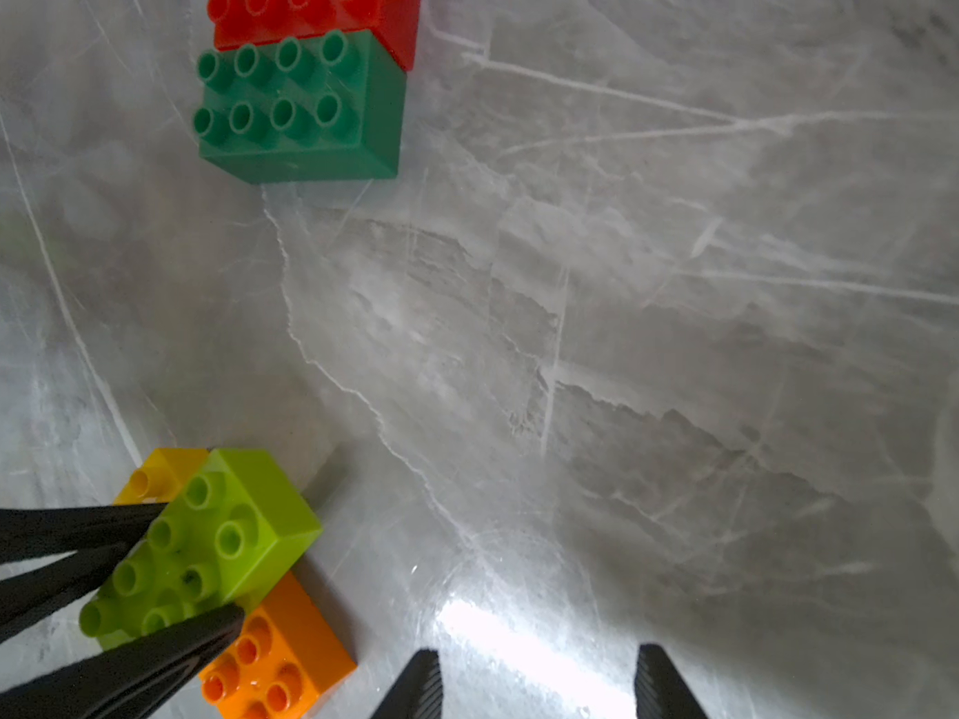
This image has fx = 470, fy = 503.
Input: Do you know how far the fingertips are from the dark green brick at 298,114?
Output: Approximately 155 mm.
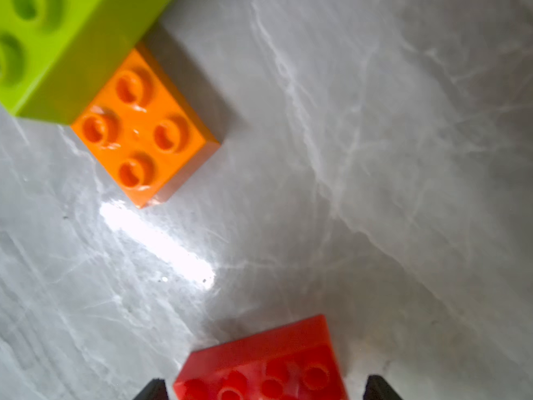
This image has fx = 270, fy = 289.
Input: Do you know how far the fingertips are from the red brick at 262,397?
Output: Approximately 2 mm.
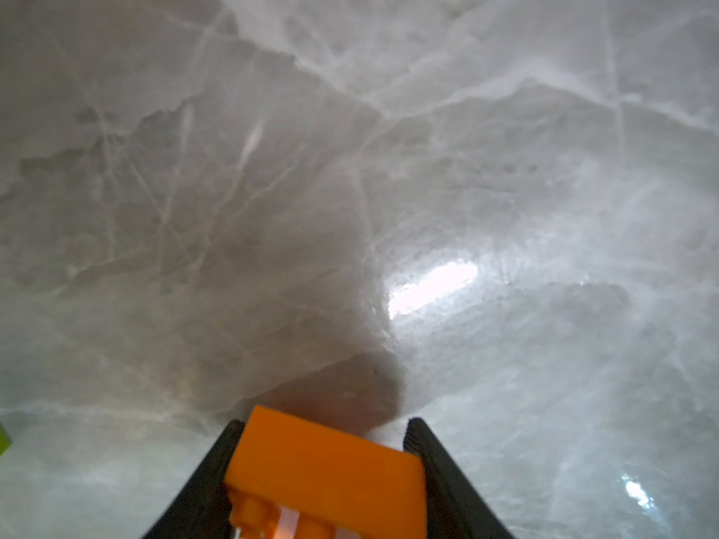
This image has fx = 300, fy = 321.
Input: Do you know how far the fingertips are from the small orange studded brick at 323,472?
Output: Approximately 26 mm.
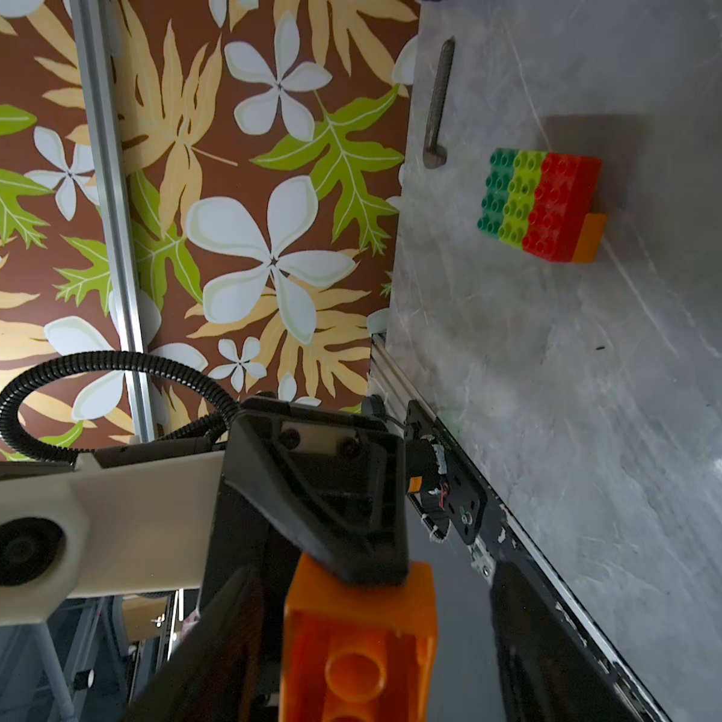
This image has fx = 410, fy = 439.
Input: Do you know how far the fingertips are from the half-built block at 542,203?
Output: Approximately 276 mm.
